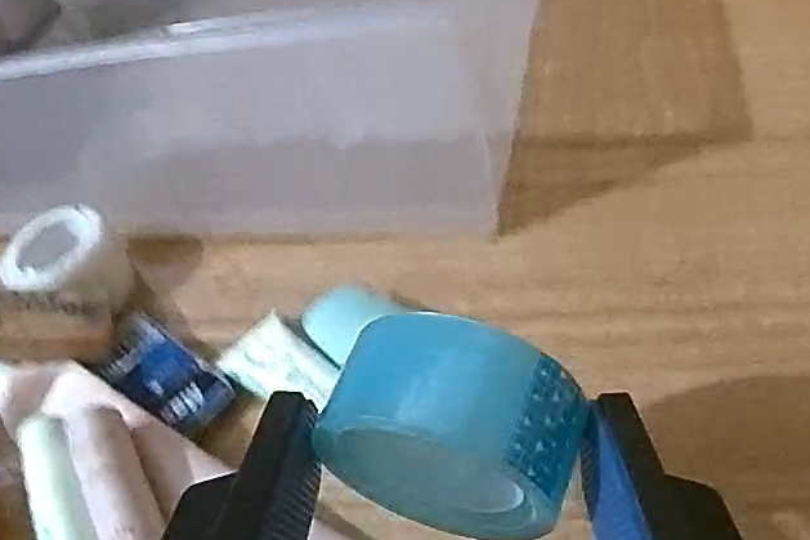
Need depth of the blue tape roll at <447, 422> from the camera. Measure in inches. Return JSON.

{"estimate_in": 4}

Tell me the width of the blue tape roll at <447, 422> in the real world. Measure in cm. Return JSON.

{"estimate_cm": 4}

